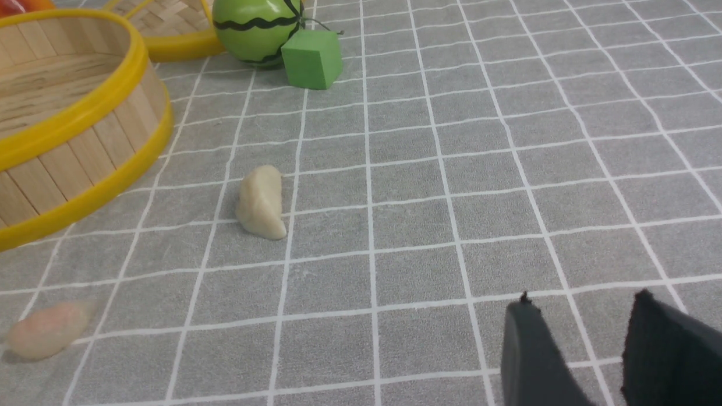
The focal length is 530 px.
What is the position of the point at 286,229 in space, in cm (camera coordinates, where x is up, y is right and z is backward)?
(-1.6, -4.5, -31.7)

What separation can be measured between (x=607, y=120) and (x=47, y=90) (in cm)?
42.6

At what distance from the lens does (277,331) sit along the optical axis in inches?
10.39

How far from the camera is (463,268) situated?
0.27m

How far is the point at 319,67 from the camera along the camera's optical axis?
0.42 m

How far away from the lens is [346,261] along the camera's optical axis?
0.29 meters

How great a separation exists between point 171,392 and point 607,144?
0.920 feet

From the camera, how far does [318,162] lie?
0.36 m

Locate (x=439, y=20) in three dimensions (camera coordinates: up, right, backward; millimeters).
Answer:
(168, 73, -489)

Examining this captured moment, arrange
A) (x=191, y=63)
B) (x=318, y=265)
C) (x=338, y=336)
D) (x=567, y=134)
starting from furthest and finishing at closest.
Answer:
(x=191, y=63) → (x=567, y=134) → (x=318, y=265) → (x=338, y=336)

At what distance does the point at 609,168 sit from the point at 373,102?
0.578ft

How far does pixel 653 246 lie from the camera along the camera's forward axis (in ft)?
0.85

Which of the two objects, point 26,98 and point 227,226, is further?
point 26,98

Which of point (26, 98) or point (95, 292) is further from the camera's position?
point (26, 98)

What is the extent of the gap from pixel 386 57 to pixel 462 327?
0.28 m

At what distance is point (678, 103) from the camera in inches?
13.35

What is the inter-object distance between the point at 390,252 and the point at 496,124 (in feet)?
0.42

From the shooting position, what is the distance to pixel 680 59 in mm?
376

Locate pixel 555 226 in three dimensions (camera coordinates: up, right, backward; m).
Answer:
(-0.013, 0.105, -0.282)

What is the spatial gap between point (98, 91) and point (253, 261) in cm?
15.0

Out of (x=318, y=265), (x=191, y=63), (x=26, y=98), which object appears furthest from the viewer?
(x=191, y=63)

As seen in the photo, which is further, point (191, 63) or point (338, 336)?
point (191, 63)

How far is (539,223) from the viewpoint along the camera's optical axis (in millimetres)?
285
